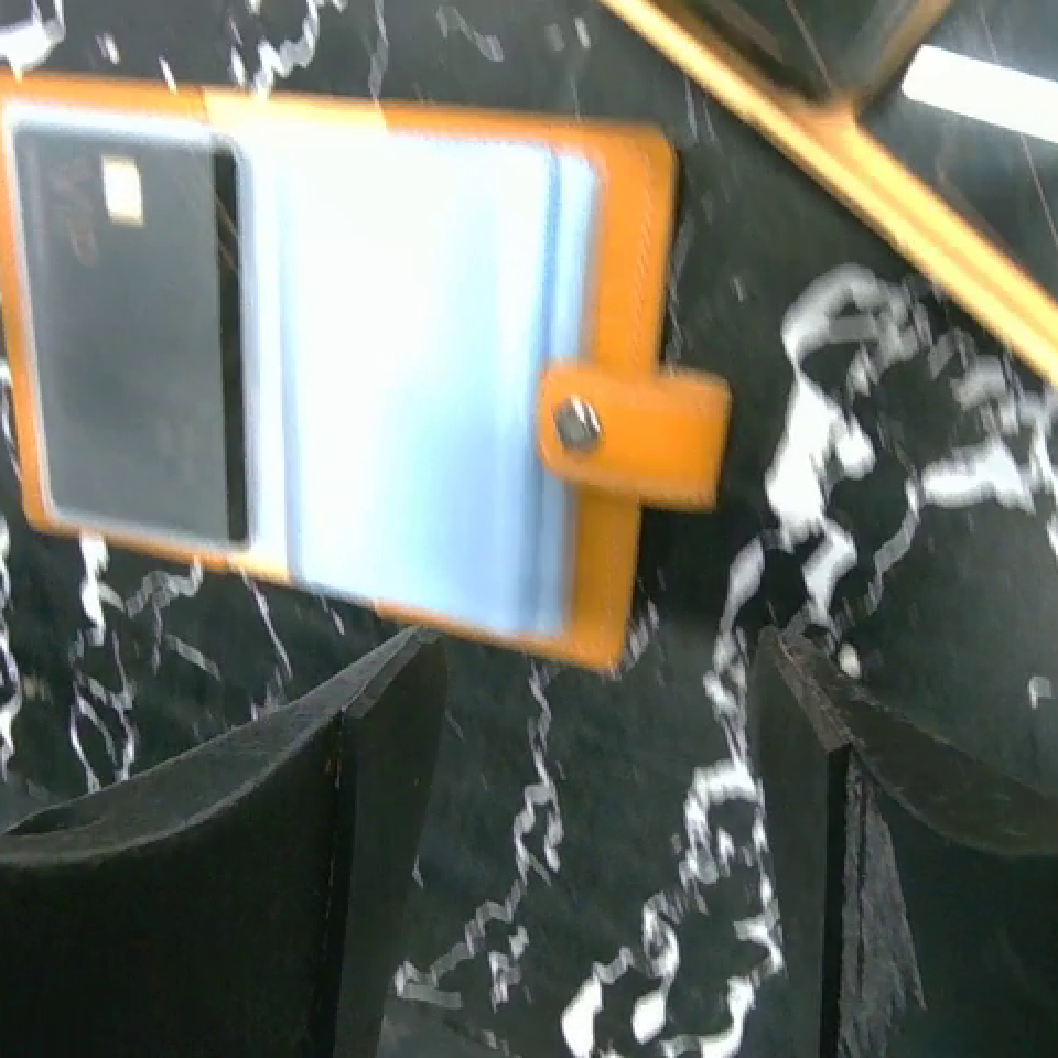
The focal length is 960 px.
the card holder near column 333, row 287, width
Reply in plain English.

That'd be about 100mm.

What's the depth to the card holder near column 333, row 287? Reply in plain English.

The depth is 186mm.

